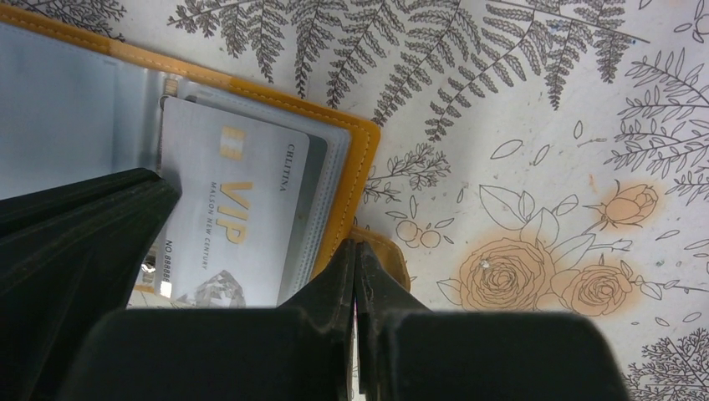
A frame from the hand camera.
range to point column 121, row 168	0.140 meters
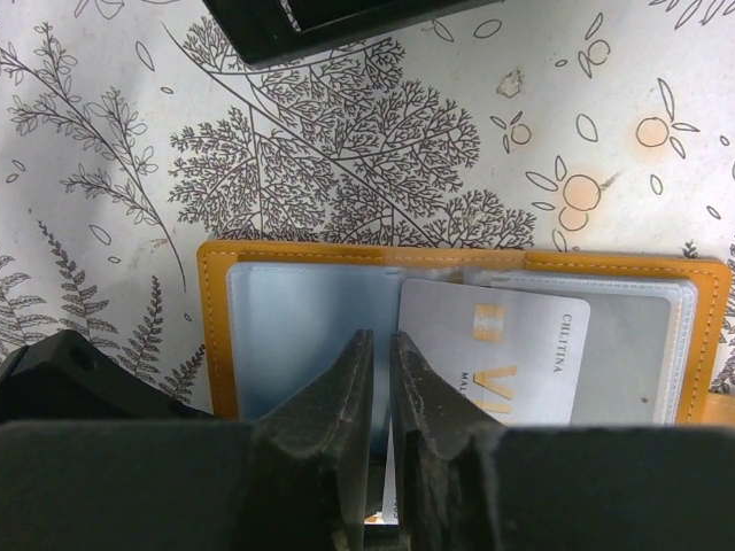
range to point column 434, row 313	0.147 meters
